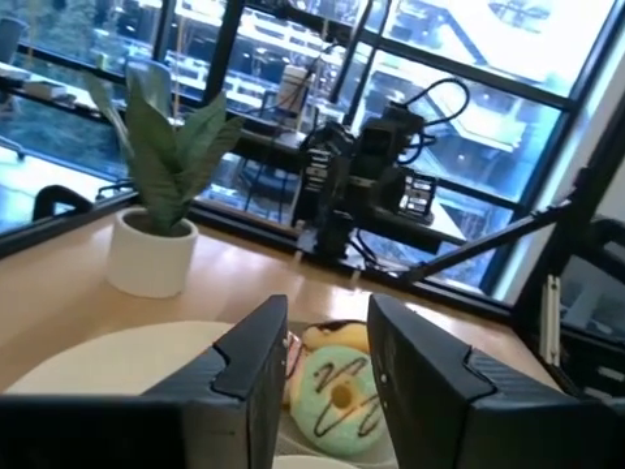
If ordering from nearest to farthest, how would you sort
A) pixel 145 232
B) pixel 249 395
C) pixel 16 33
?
pixel 249 395, pixel 145 232, pixel 16 33

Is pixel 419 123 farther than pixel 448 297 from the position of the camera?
No

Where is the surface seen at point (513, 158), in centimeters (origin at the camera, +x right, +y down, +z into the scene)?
(147.2, -55.9, 316.2)

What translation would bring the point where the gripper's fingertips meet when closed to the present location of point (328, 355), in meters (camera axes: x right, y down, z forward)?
(0.008, 0.078, 0.235)

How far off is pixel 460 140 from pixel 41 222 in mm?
3067

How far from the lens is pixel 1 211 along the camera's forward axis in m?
2.459

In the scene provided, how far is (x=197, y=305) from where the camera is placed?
1.586 feet

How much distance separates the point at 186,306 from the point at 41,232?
21.1 cm

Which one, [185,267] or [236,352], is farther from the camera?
[185,267]

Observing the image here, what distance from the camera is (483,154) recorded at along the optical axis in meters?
3.165

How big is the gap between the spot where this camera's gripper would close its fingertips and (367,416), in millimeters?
251

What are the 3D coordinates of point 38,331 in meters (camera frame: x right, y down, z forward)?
(-0.237, 0.084, 0.350)

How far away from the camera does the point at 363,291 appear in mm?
702

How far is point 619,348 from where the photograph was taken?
75.2cm

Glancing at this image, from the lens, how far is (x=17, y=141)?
3.279 meters

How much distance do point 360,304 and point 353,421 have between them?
1.082 feet

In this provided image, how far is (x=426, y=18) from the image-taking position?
9.638 feet

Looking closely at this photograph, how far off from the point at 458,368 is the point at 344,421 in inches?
11.05

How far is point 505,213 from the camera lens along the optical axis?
10.668ft

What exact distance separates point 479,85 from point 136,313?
315.1cm

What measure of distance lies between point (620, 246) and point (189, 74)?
308.0cm

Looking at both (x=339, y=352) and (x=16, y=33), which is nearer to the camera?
(x=339, y=352)

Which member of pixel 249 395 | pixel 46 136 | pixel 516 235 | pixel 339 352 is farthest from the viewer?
pixel 46 136

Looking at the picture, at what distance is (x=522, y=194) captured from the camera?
3225 millimetres

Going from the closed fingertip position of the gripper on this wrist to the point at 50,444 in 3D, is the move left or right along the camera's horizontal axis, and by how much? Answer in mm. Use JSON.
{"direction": "left", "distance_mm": 27}

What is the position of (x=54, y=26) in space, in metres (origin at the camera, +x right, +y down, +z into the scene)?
(-1.933, -1.552, 3.046)

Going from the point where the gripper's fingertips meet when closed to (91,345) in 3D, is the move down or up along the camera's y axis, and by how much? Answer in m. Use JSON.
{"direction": "down", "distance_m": 0.075}
